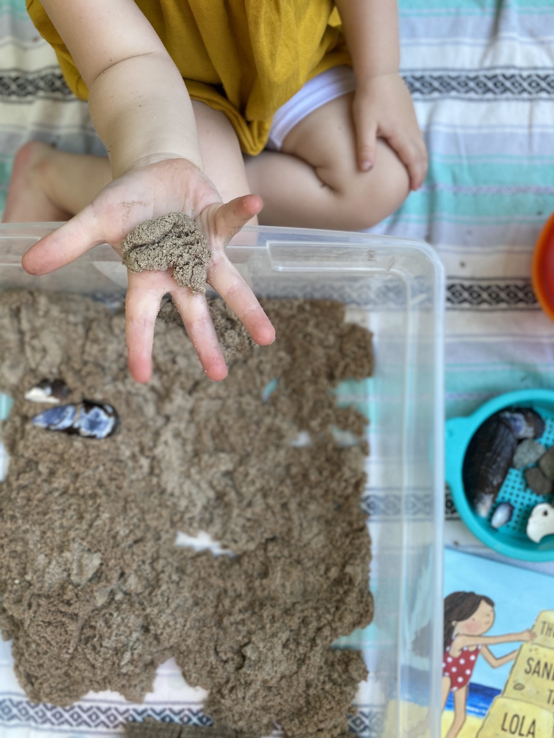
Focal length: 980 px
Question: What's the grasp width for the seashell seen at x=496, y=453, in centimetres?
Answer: 2.9cm or so.

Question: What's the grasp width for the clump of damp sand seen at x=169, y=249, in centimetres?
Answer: 3.9cm or so.

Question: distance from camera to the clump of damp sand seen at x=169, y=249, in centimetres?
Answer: It's roughly 44.2cm from the lens.

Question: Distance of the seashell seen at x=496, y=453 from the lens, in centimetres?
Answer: 59.7cm or so.

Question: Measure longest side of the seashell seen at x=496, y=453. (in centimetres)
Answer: Around 6.7cm long.

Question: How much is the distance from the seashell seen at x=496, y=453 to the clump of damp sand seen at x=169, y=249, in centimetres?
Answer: It's about 26.1cm.

